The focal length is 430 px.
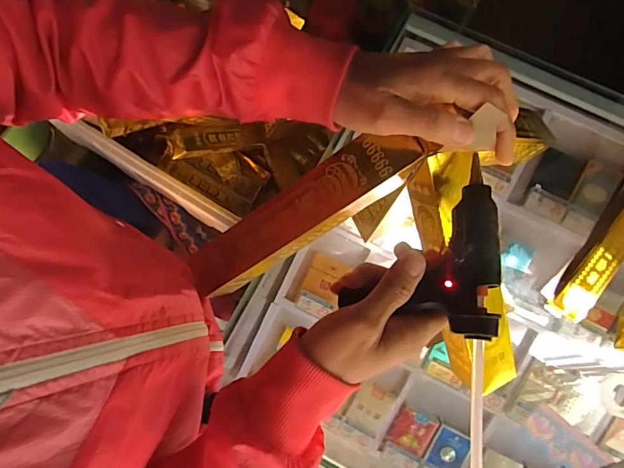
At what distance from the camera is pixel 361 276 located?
0.309 meters

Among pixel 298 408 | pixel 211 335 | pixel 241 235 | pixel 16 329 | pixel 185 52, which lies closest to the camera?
pixel 16 329

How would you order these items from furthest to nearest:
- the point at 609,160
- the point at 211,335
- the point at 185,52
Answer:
1. the point at 609,160
2. the point at 211,335
3. the point at 185,52

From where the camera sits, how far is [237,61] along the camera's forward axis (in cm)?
28.5

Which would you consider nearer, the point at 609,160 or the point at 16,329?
the point at 16,329

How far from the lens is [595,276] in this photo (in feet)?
1.622

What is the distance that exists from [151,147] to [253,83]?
35.33 inches

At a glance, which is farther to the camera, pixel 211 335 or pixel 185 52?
pixel 211 335

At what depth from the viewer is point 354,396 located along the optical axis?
636 millimetres

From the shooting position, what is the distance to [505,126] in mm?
273

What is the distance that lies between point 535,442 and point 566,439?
0.483ft

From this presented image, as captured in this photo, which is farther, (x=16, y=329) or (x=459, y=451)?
(x=459, y=451)

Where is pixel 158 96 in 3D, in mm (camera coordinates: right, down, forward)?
(-113, -101, 316)

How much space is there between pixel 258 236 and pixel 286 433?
16.1cm

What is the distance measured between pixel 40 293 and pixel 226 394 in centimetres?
14.3

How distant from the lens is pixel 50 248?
218mm

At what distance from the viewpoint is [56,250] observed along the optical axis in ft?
0.724

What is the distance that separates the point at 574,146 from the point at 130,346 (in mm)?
616

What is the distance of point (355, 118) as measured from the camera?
286mm

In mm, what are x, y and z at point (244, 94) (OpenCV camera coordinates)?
(-47, -98, 302)

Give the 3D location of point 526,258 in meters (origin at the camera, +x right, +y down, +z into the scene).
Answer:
(0.308, 0.035, 0.607)

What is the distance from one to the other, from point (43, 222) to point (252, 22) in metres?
0.178

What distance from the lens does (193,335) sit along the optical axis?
303mm
